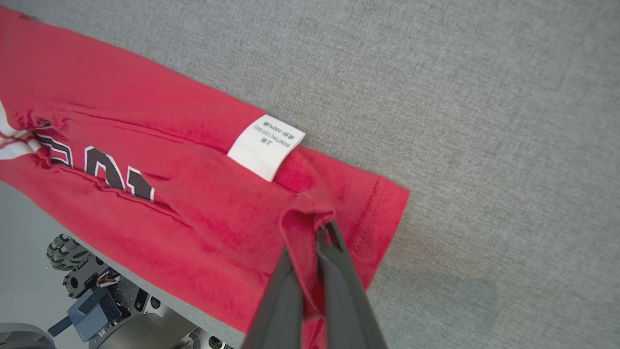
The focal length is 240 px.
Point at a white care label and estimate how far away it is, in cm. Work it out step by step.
Pixel: (266, 146)
Edges: (249, 169), (281, 121)
Size in pixels = sqrt((281 - 249)^2 + (169 - 121)^2) = 58 px
True size ≈ 3.1 cm
Depth = focal length * true size / size in pixels = 240 * 3.1 / 58 = 12.8 cm
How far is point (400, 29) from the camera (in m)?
0.122
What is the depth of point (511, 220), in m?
0.117
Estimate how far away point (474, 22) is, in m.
0.116
